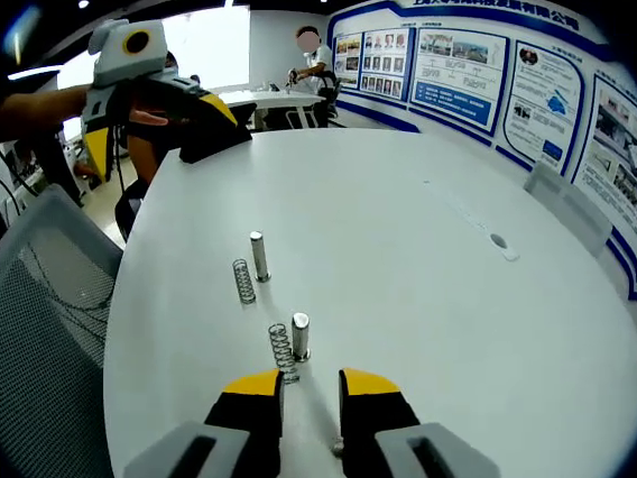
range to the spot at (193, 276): 23.9 centimeters
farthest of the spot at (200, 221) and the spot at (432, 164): The spot at (432, 164)
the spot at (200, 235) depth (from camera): 29.7 centimeters
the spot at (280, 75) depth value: 362.3 centimeters
